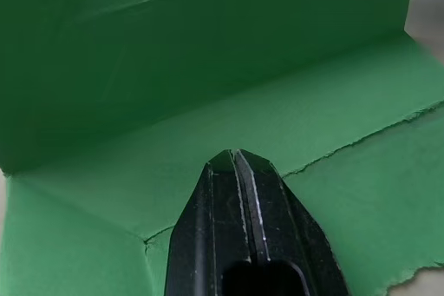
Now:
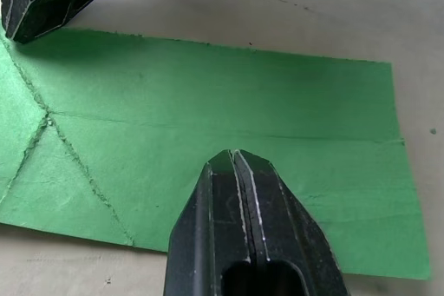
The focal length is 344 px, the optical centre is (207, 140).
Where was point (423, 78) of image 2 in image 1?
out of view
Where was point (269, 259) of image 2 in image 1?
on the gripper
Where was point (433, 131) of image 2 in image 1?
out of view
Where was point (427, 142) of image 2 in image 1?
out of view
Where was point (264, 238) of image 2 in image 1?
on the gripper
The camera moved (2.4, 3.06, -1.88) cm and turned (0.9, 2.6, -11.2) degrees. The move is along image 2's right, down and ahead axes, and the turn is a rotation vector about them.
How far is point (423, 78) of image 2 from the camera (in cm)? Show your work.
Same point in image 1: out of view, so can't triangulate
Depth ≈ 13.2 cm
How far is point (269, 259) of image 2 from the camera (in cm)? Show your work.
Same point in image 1: it moves with the camera, so can't triangulate
Depth ≈ 5.8 cm
